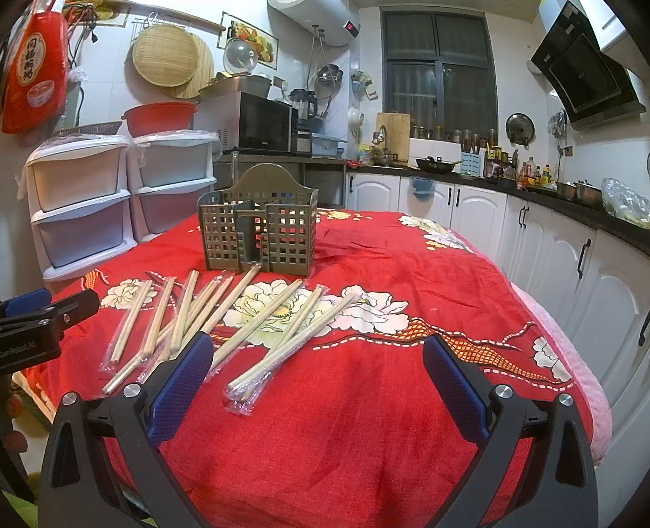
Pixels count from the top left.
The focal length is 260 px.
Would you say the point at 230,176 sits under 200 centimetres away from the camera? yes
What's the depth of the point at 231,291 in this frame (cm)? about 32.3 centimetres
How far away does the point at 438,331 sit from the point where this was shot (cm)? about 25.3 centimetres
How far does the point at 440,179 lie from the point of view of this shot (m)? about 1.658 metres
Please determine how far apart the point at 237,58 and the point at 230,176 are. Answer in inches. about 32.3 inches
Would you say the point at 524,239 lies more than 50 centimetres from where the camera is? yes
